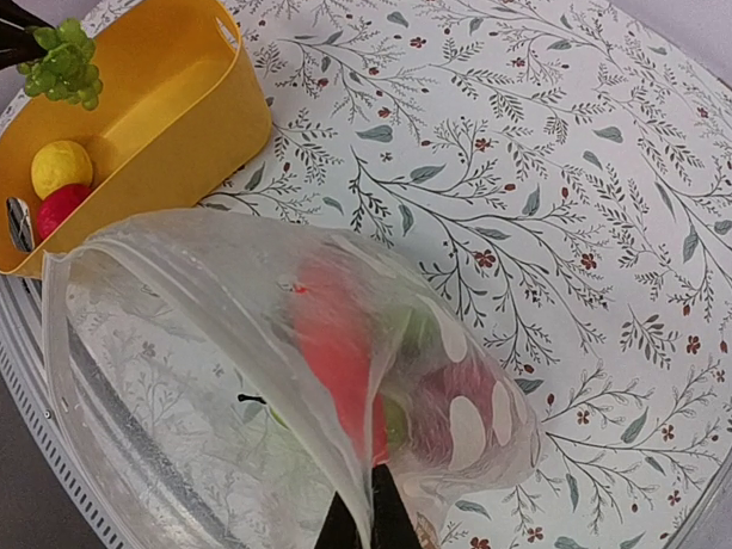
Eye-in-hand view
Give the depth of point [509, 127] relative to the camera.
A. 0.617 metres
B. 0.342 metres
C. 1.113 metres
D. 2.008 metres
B
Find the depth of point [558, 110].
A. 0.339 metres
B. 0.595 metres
A
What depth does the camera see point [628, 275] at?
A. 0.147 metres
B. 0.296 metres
B
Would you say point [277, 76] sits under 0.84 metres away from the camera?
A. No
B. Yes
B
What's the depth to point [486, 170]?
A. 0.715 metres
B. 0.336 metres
B
